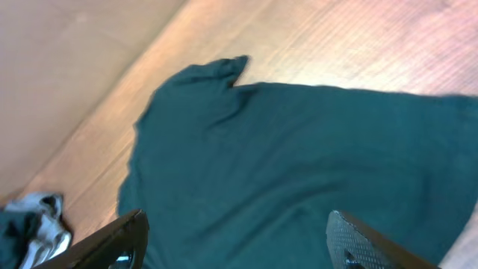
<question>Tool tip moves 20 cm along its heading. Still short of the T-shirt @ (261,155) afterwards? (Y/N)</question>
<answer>Y.</answer>
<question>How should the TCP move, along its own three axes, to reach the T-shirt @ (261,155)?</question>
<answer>In the end effector's own frame, reaching the T-shirt @ (261,155) takes a move of 1.5 in to the right, 4.7 in down and 10.4 in forward.</answer>
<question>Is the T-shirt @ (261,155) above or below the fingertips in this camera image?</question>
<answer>In the camera image, the T-shirt @ (261,155) is above the fingertips.</answer>
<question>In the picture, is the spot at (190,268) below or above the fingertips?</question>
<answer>The spot at (190,268) appears below the fingertips in the picture.</answer>
